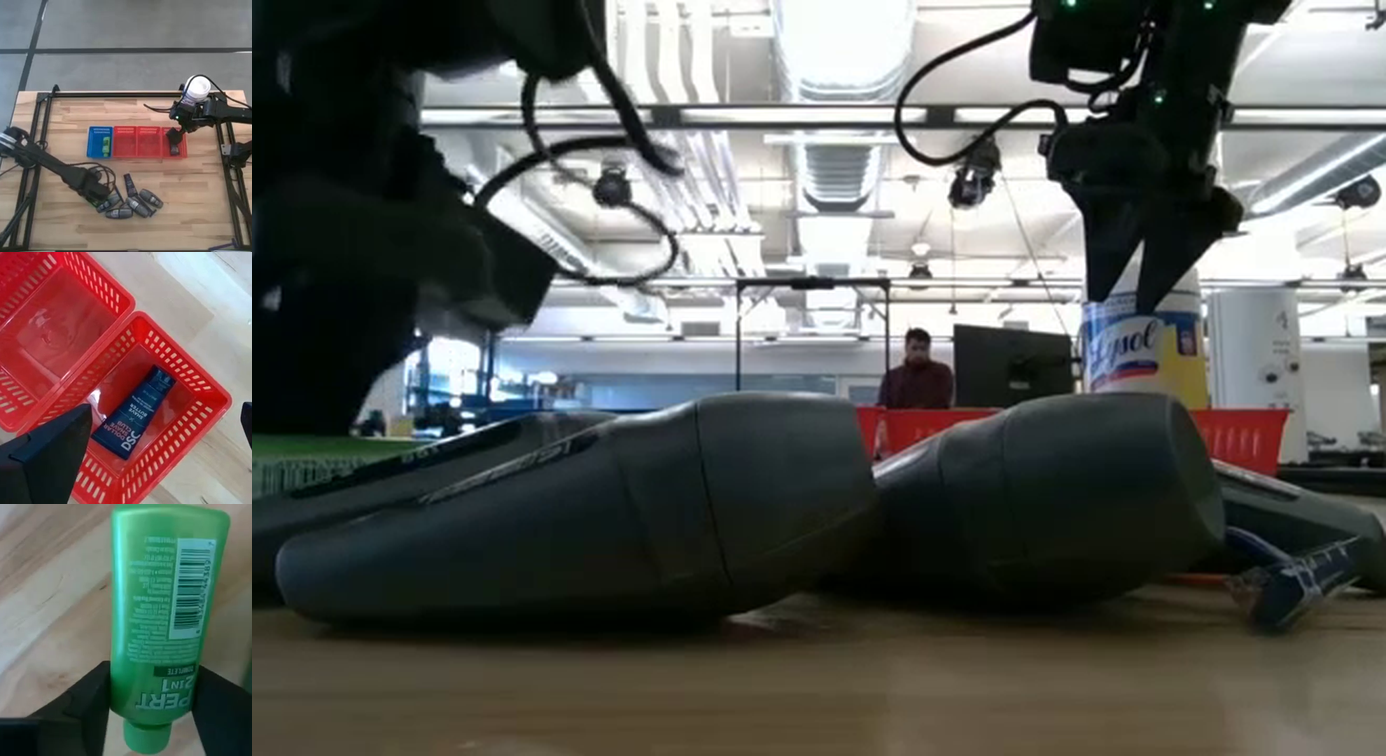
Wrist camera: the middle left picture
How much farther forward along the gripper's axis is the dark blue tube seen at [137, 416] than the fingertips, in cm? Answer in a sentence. The gripper's remaining advance to be level with the dark blue tube seen at [137, 416] is 10.3 centimeters.
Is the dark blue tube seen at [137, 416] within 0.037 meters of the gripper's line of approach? nope
